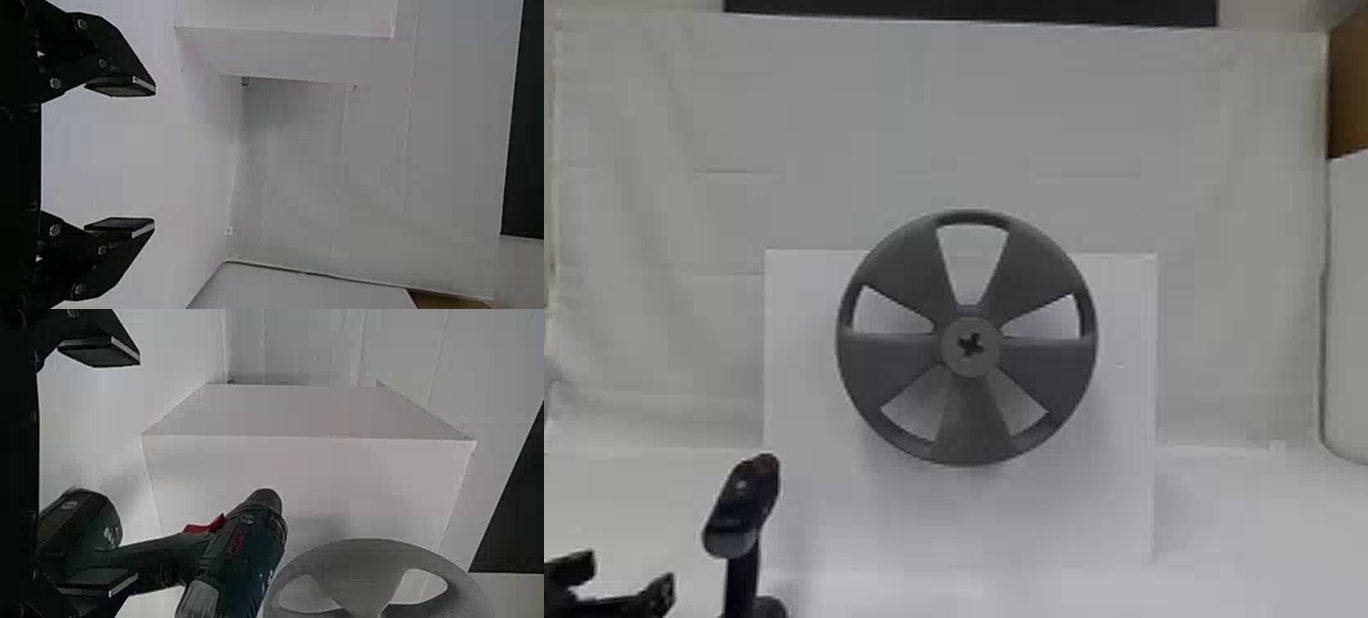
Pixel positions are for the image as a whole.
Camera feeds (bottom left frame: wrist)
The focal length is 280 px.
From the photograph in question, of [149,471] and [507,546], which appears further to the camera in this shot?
[507,546]

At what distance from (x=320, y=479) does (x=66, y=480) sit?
26.5 cm

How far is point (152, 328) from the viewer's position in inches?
14.74

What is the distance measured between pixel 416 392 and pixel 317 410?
589mm

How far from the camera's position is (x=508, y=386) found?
84.8cm

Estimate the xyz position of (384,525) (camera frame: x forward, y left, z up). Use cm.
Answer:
(38.3, -15.6, -8.6)

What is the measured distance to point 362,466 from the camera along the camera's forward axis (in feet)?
1.13

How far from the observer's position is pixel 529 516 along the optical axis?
3.644 feet

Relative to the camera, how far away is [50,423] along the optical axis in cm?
21.0

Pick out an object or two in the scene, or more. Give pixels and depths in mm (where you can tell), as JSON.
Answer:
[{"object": "wheel", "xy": [367, 566], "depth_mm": 302}, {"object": "green drill", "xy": [245, 566]}]

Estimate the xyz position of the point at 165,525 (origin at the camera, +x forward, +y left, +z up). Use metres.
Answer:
(0.404, 0.156, -0.090)

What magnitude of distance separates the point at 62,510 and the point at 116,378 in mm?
153

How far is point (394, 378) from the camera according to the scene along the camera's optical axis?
0.85 m

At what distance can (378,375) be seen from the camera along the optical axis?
2.778ft

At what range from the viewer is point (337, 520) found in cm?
38.3

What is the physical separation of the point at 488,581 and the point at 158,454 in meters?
1.60

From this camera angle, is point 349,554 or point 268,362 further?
point 268,362

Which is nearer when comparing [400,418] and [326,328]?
[400,418]
